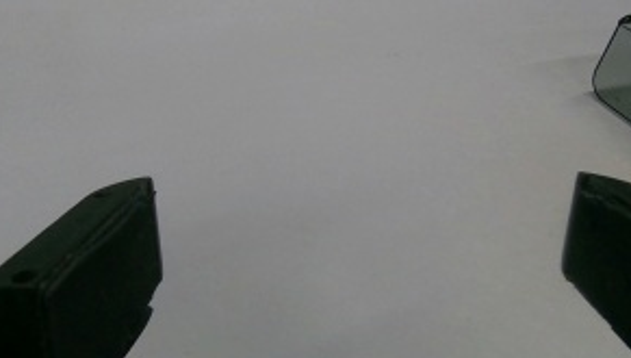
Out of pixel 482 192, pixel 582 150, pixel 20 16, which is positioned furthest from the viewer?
pixel 20 16

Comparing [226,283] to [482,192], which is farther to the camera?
[482,192]

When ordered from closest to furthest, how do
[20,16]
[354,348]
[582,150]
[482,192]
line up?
[354,348] → [482,192] → [582,150] → [20,16]

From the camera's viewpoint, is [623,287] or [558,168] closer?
[623,287]

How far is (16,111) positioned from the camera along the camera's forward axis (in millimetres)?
222

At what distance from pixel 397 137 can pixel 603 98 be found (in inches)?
5.71

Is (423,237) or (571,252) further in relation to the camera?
(423,237)

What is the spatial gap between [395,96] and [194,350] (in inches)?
6.98

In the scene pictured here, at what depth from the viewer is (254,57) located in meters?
0.282

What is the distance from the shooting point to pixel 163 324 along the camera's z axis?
5.95 inches

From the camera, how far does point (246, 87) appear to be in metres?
0.257

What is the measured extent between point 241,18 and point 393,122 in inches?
5.57

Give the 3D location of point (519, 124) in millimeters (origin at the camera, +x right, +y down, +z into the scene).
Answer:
(112, -30, 259)

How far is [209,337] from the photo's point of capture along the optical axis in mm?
150

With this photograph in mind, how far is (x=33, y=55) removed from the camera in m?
0.259

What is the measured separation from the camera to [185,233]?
179 mm

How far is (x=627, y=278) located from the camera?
8.0cm

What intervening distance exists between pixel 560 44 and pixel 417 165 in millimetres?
202

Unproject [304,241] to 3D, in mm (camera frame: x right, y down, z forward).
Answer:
(-4, 24, 182)

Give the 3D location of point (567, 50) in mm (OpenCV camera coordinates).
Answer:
(181, -92, 337)

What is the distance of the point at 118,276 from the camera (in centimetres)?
7.5

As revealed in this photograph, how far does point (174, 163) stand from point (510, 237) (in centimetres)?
14.6

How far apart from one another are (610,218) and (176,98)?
8.19 inches
